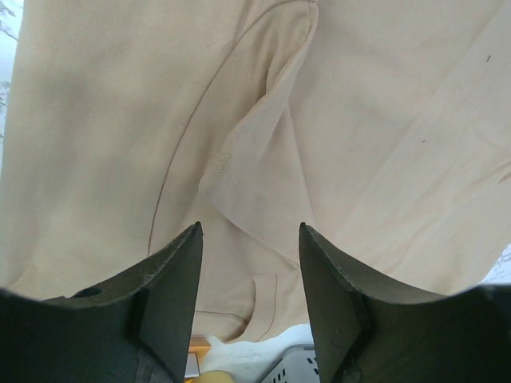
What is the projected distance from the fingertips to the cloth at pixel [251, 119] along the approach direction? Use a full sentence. To be level with the cloth at pixel [251, 119], the gripper must still advance 6 cm.
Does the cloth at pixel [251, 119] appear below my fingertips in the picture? No.
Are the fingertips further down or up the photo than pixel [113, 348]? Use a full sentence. In the photo, the fingertips appear further up.
